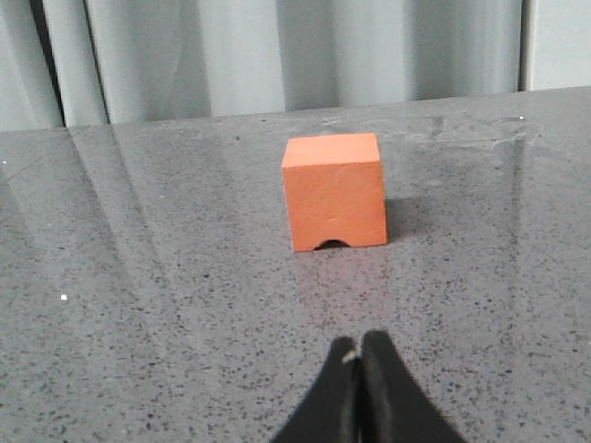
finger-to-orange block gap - 24.0cm.
